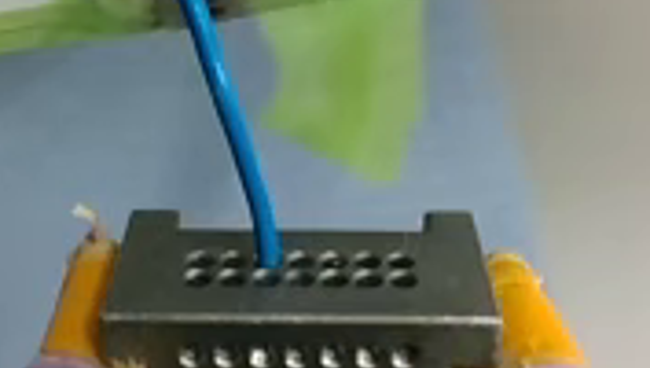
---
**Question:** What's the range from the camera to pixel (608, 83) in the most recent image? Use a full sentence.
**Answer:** Pixel (608, 83) in the most recent image appears at a camera distance of 572 mm.

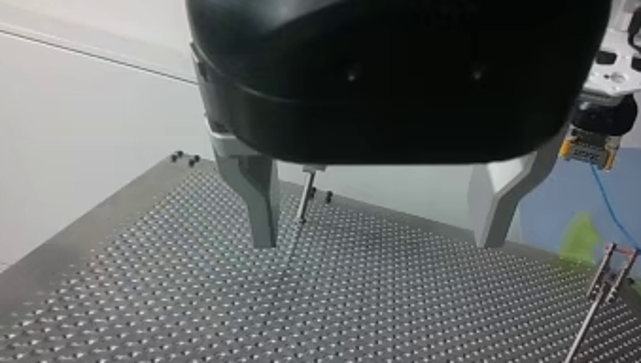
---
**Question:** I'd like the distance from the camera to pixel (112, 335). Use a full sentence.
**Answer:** The z-distance from the camera to pixel (112, 335) is 517 mm.

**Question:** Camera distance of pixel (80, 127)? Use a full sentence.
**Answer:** The camera is separated from pixel (80, 127) by 1529 mm.

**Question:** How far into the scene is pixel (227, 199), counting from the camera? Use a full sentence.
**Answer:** In camera coordinates, pixel (227, 199) has a depth of 877 mm.

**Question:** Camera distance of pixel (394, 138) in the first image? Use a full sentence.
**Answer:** Relative to the camera, pixel (394, 138) in the first image sits at a depth of 440 mm.

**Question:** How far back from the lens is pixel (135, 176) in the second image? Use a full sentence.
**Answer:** The estimated depth of pixel (135, 176) in the second image from the camera is 1555 mm.

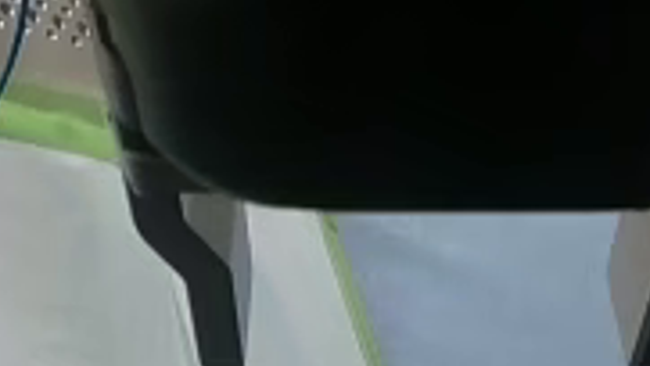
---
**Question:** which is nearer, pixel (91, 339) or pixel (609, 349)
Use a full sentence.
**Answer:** Of pixel (91, 339) and pixel (609, 349), nearest the camera position is pixel (91, 339).

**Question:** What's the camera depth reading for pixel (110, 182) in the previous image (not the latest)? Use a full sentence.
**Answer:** The distance between the lens and pixel (110, 182) in the previous image (not the latest) is 1569 mm.

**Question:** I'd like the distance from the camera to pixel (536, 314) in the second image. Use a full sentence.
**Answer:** Pixel (536, 314) in the second image appears at a camera distance of 759 mm.

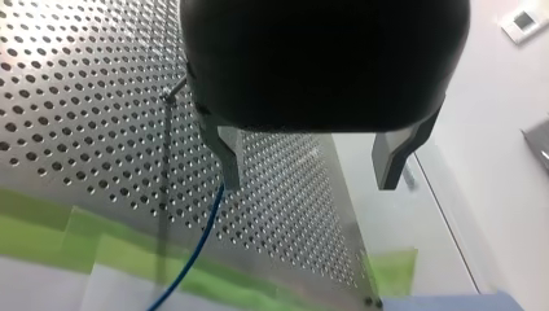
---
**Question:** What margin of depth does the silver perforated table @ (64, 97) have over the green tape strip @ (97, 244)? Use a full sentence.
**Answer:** Measured from the camera, the silver perforated table @ (64, 97) sits behind the green tape strip @ (97, 244) by 50 mm.

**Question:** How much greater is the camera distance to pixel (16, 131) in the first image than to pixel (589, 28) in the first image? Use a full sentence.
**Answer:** Along the optical axis, pixel (16, 131) in the first image is offset behind pixel (589, 28) in the first image by 96 mm.

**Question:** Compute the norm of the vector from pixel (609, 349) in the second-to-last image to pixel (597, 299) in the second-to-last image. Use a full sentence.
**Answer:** Between pixel (609, 349) in the second-to-last image and pixel (597, 299) in the second-to-last image, the distance is 56 mm.

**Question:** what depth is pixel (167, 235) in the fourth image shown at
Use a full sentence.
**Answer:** Pixel (167, 235) in the fourth image shown sits 376 mm from the camera.

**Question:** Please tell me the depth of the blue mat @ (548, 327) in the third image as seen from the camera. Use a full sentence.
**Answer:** Looking through the camera, the blue mat @ (548, 327) in the third image is about 1027 mm away.

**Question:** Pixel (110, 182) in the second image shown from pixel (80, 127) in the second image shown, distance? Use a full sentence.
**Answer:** The straight-line distance between pixel (110, 182) in the second image shown and pixel (80, 127) in the second image shown is 160 mm.

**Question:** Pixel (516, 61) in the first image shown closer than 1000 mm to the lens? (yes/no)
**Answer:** Yes

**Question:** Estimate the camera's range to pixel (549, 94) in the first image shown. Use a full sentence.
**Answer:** The depth of pixel (549, 94) in the first image shown is 584 mm.

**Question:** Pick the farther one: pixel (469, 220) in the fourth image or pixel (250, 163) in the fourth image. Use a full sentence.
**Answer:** Of pixel (469, 220) in the fourth image and pixel (250, 163) in the fourth image, the camera is farther from pixel (469, 220) in the fourth image.

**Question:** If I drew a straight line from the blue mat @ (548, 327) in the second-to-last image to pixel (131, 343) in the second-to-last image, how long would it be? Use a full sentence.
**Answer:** The real-world distance between the blue mat @ (548, 327) in the second-to-last image and pixel (131, 343) in the second-to-last image is approximately 524 mm.

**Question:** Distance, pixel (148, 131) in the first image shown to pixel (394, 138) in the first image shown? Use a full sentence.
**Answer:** The distance of pixel (148, 131) in the first image shown from pixel (394, 138) in the first image shown is about 234 mm.

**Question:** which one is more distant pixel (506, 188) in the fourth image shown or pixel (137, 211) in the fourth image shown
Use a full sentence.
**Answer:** Looking at pixel (506, 188) in the fourth image shown and pixel (137, 211) in the fourth image shown, the one further back is pixel (506, 188) in the fourth image shown.

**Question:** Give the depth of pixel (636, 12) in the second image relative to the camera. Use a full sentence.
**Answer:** The distance from the camera to pixel (636, 12) in the second image comes out to 567 mm.

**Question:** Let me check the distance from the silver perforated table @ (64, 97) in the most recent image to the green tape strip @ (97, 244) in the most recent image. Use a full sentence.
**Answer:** The segment joining the silver perforated table @ (64, 97) in the most recent image and the green tape strip @ (97, 244) in the most recent image has a length of 147 mm.

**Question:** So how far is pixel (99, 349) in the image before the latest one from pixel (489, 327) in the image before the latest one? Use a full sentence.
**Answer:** Taking depth into account, pixel (99, 349) in the image before the latest one and pixel (489, 327) in the image before the latest one are 494 mm apart.

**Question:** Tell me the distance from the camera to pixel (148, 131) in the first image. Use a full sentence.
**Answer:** The z-distance from the camera to pixel (148, 131) in the first image is 635 mm.

